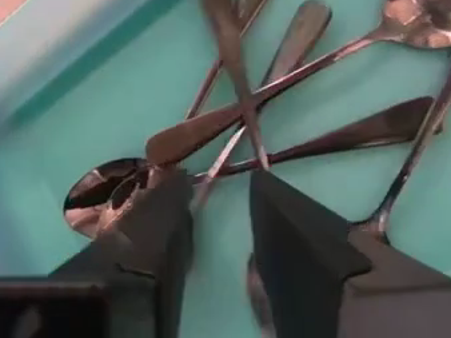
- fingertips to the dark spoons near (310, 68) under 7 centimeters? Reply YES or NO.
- NO
